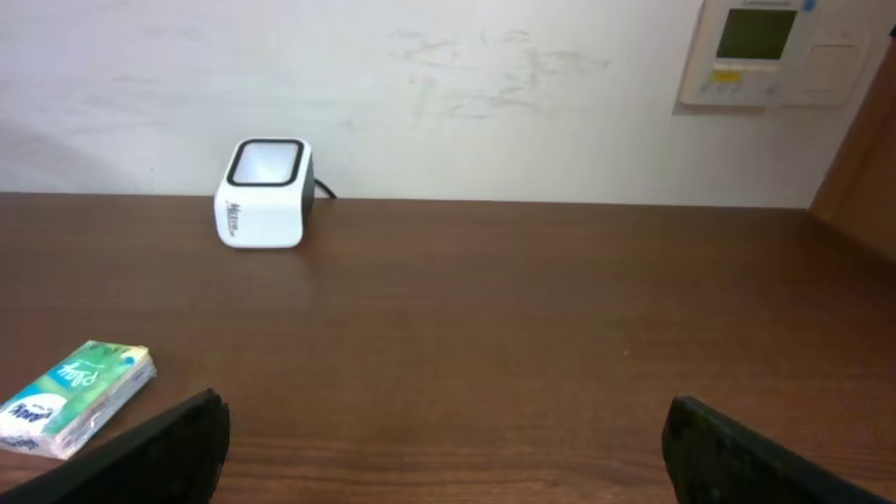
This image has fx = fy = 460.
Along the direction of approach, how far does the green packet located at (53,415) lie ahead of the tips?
12.4 centimetres.
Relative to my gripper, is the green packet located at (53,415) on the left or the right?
Left.
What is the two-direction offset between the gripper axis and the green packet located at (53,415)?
Left: 22.6 centimetres, then down: 12.4 centimetres.
